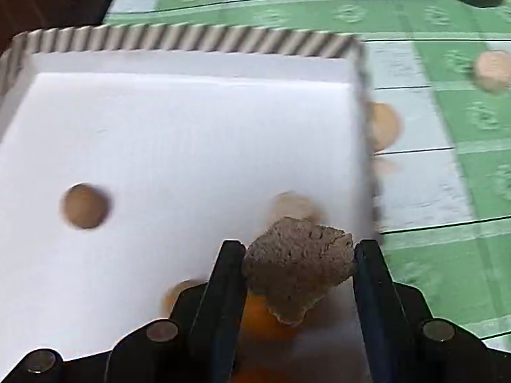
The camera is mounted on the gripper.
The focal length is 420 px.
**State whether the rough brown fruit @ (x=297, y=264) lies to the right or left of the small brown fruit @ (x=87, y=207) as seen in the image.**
right

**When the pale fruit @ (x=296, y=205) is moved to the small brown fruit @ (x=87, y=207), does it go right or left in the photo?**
left

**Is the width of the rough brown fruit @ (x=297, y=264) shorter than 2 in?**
Yes

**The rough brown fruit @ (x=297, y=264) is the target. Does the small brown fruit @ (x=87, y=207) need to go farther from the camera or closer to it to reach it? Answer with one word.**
closer

